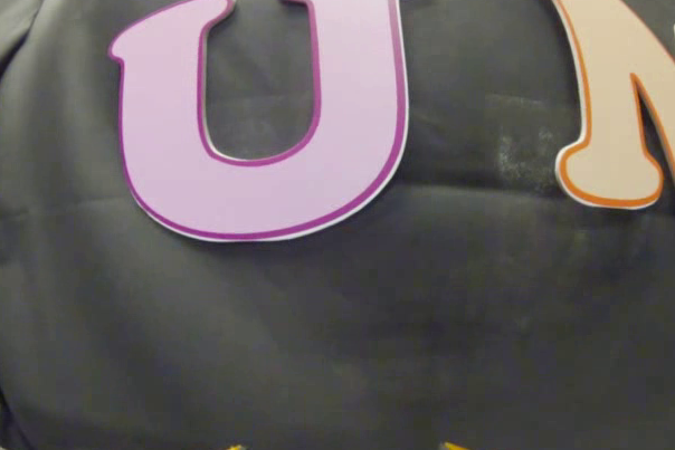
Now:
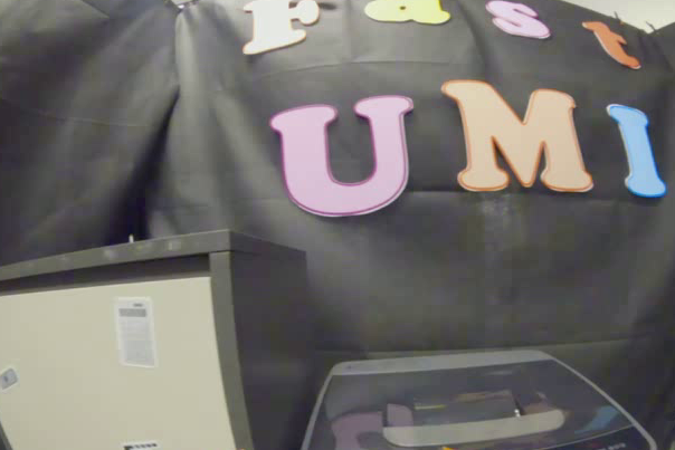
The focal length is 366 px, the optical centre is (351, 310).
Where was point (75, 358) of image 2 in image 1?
out of view
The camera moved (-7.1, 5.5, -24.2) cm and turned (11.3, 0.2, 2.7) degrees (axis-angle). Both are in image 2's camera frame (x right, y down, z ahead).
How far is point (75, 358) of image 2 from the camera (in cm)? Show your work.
Match in image 1: out of view, so can't triangulate
Estimated depth: about 26.9 cm
